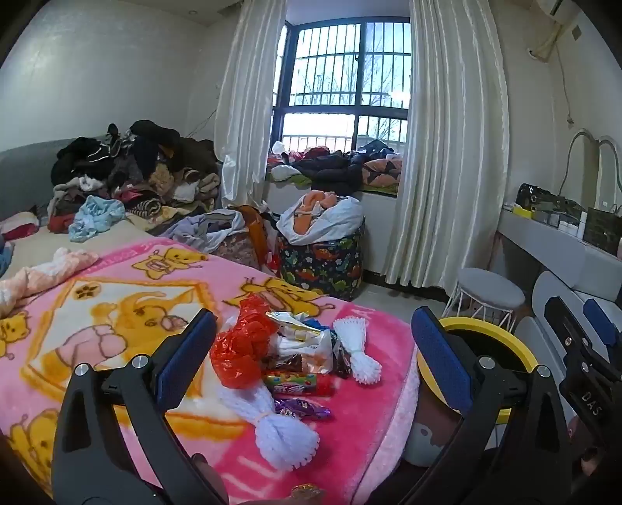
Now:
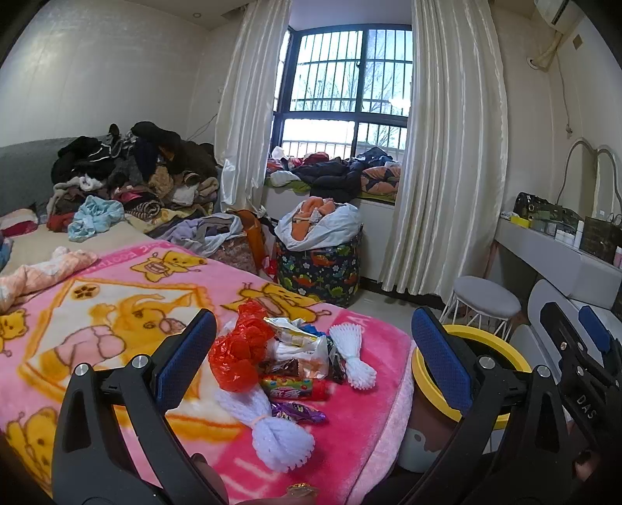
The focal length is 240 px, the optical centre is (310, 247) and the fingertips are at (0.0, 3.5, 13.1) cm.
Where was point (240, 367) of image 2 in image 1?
[242, 363]
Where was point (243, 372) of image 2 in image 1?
[245, 368]
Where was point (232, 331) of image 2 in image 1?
[233, 326]
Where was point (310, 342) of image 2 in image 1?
[313, 336]
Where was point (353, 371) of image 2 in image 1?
[358, 365]
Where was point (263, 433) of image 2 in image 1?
[266, 431]
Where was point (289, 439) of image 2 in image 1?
[293, 437]
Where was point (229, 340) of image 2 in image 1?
[231, 336]
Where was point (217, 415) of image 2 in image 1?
[220, 412]
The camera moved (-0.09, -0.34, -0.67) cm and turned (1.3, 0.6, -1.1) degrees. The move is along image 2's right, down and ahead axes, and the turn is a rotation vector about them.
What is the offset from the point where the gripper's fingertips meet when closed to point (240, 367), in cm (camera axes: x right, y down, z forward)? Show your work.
In image 1: (242, 363)
Lens distortion: too large to triangulate
Estimated depth ~ 23.4 cm
Right of the camera ~ -7.8 cm
Down from the camera ~ 13.3 cm
From the fingertips = (right, down, depth) - fingertips = (-7.8, 13.3, 23.4) - (0.0, 3.5, 13.1) = (-7.8, 9.8, 10.3) cm
Between the fingers? no
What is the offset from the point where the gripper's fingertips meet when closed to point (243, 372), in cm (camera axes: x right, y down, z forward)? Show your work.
In image 1: (245, 368)
Lens distortion: too large to triangulate
Estimated depth ~ 23.2 cm
Right of the camera ~ -7.4 cm
Down from the camera ~ 13.8 cm
From the fingertips = (right, down, depth) - fingertips = (-7.4, 13.8, 23.2) - (0.0, 3.5, 13.1) = (-7.4, 10.3, 10.1) cm
Between the fingers? no
